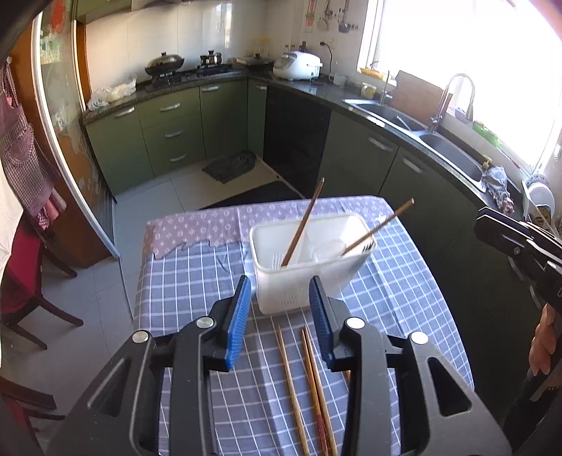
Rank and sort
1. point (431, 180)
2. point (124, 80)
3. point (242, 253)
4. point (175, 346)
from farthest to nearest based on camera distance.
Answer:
1. point (124, 80)
2. point (431, 180)
3. point (242, 253)
4. point (175, 346)

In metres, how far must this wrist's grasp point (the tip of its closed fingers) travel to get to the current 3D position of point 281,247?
0.147

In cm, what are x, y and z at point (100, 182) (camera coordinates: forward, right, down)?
(115.2, -131.0, -34.3)

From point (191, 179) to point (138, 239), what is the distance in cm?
69.7

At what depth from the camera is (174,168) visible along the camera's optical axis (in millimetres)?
1611

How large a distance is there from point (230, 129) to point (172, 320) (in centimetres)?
171.0

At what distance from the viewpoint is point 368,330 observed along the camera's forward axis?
71 mm

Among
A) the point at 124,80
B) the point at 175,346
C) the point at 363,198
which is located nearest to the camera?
the point at 175,346

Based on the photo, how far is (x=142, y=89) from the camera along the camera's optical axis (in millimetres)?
1154

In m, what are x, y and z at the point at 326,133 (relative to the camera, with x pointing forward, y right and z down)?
(1.061, 0.252, -0.515)

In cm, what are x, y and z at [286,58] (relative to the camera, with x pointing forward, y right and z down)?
(111.9, 4.9, -116.0)

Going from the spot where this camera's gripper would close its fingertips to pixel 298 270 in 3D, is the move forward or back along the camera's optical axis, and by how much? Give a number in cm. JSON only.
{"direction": "forward", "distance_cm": 9.0}

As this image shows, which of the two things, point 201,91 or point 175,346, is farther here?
point 201,91

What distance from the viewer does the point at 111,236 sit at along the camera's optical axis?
112.6 centimetres

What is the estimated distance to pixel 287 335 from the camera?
31.2 cm

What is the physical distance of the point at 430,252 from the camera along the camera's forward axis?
79.7 cm

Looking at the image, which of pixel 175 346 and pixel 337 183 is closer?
pixel 175 346

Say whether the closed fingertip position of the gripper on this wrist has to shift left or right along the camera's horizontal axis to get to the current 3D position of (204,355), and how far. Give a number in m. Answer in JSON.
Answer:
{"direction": "left", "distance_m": 0.026}

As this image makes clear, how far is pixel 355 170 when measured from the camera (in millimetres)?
1008

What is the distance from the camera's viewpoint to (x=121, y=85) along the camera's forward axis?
3.321ft

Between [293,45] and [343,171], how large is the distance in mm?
1363

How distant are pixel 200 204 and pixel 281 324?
136.8 cm

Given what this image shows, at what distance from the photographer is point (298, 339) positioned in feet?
1.014

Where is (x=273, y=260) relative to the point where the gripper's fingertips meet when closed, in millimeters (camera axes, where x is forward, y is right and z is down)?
(155, -7, 6)

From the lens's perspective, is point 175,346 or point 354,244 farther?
point 354,244

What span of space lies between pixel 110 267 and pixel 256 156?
156.5cm

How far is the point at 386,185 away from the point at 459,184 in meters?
0.358
